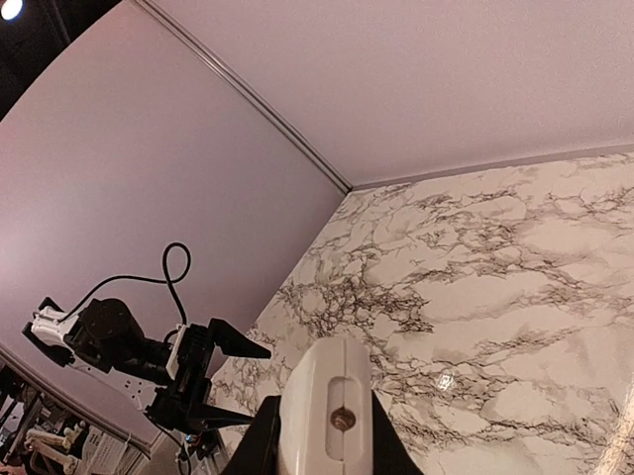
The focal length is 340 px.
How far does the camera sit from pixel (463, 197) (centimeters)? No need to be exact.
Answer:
about 57 cm
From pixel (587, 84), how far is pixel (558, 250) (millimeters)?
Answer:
about 239 mm
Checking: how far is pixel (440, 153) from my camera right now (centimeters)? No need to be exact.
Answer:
about 68 cm
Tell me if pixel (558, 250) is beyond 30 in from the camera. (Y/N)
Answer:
N
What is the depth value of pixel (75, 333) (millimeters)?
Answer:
about 393 mm
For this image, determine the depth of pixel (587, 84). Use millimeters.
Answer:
about 328 mm
